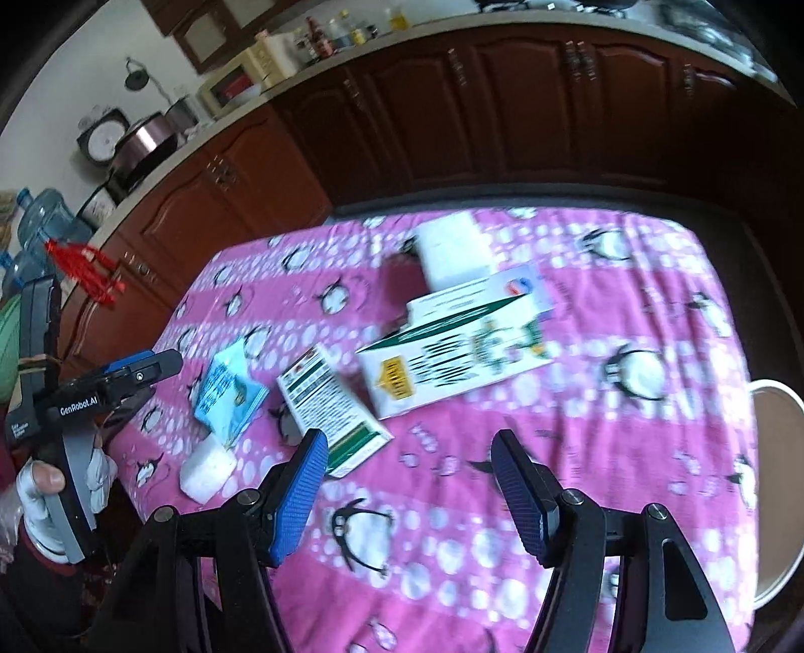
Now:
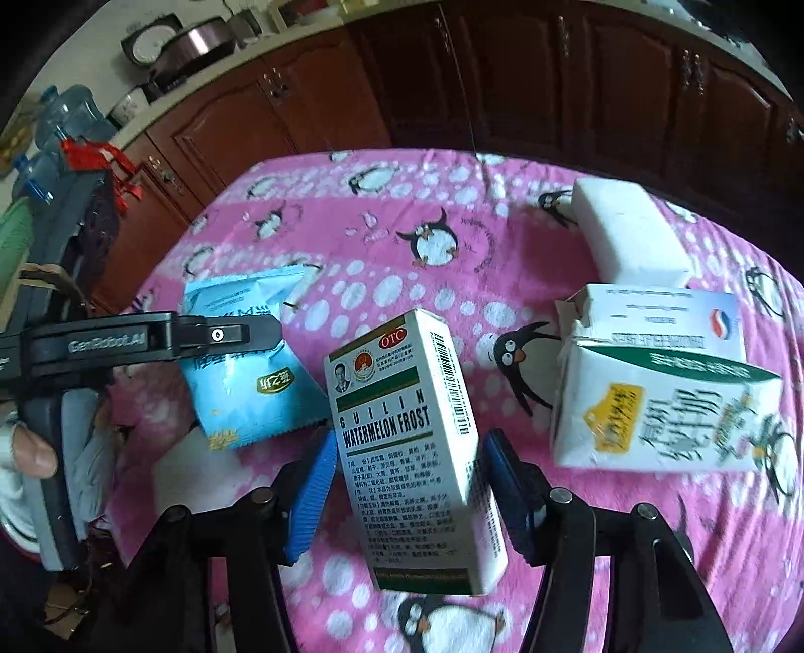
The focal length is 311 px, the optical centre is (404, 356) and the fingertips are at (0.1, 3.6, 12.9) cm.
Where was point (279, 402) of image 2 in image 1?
[252, 414]
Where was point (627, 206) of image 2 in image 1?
[446, 236]
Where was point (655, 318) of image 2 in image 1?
[457, 305]
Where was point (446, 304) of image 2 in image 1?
[341, 334]
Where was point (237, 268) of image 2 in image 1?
[217, 339]
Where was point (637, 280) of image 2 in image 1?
[448, 285]
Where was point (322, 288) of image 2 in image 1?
[272, 341]
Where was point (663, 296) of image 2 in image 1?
[465, 288]
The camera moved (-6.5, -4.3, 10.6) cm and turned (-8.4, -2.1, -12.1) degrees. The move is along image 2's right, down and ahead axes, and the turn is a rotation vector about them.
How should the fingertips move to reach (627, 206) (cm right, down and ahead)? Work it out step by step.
In image 1: (446, 236)
Lens distortion: too large to triangulate
Estimated depth ≈ 14.2 cm
Right of the camera ≈ 14.2 cm
Down from the camera ≈ -9.6 cm
From the fingertips = (right, down, depth) - fingertips = (14.2, -9.6, 14.2) - (0.1, 3.6, 12.9) = (14.1, -13.2, 1.3) cm
Between the fingers? no
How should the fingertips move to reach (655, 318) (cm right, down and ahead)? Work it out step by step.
In image 1: (457, 305)
Lens distortion: too large to triangulate
Estimated depth ≈ 11.7 cm
Right of the camera ≈ 12.6 cm
Down from the camera ≈ -1.9 cm
From the fingertips = (right, down, depth) - fingertips = (12.6, -1.9, 11.7) - (0.1, 3.6, 12.9) = (12.5, -5.5, -1.2) cm
Between the fingers? no
